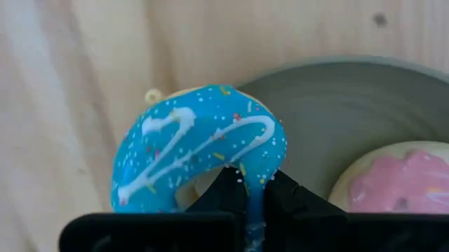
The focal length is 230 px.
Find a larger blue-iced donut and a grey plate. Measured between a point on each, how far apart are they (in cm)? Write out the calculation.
Larger blue-iced donut: at (200, 143), depth: about 8.2 cm
Grey plate: at (351, 111), depth: about 11.2 cm
Offset in the image plane: about 7.3 cm
Depth offset = 11.2 - 8.2 = 3.0 cm
Straight-line distance = sqrt(offset in the image plane^2 + depth offset^2) = sqrt(7.3^2 + 3.0^2) = 7.9 cm
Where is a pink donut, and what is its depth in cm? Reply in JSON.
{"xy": [399, 183], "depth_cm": 9.7}
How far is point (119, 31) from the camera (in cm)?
11.5
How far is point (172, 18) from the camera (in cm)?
11.1
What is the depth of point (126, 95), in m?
0.126
